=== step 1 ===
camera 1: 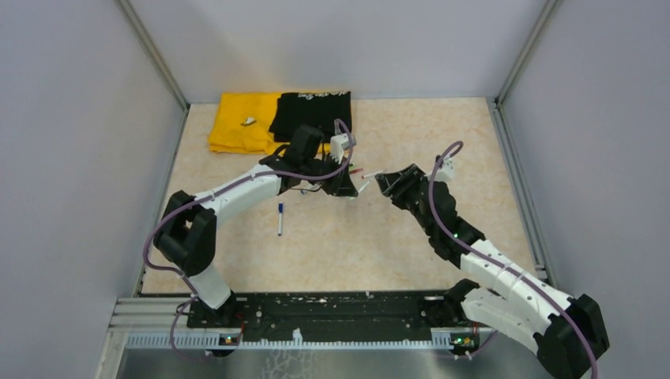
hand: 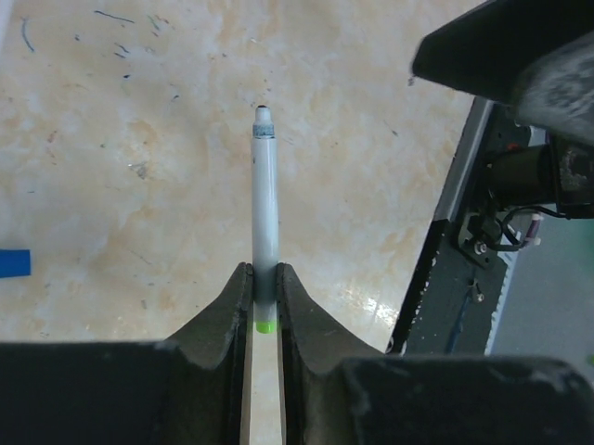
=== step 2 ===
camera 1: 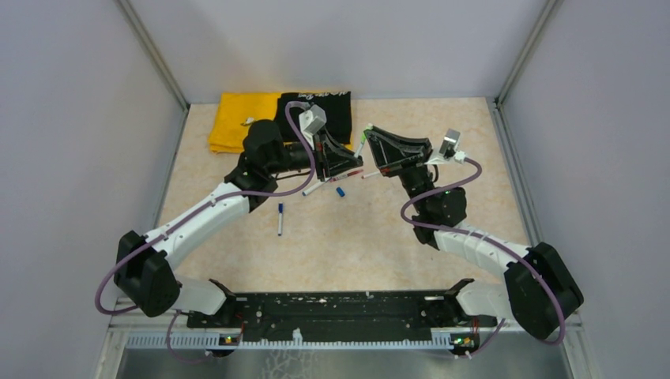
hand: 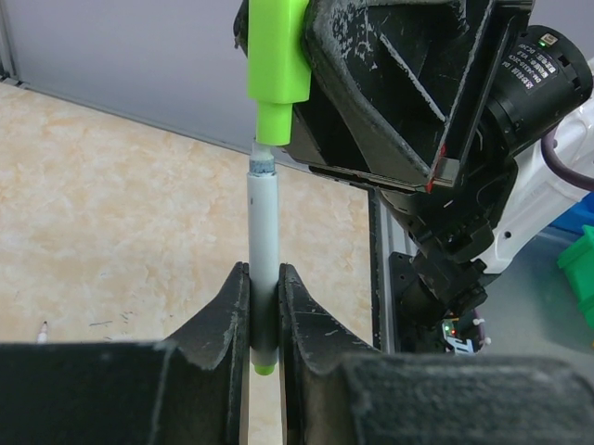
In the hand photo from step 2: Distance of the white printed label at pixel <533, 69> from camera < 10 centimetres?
no
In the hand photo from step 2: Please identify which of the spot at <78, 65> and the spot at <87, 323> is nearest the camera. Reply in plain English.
Comparing the spot at <78, 65> and the spot at <87, 323>, the smaller distance from the camera belongs to the spot at <87, 323>.
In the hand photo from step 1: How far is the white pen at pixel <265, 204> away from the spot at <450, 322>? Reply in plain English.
Between the white pen at pixel <265, 204> and the spot at <450, 322>, the distance is 34.3 centimetres.
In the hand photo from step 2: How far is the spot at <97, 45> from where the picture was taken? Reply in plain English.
The distance from the camera to the spot at <97, 45> is 66.8 centimetres.
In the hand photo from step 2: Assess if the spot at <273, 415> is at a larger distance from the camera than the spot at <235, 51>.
no
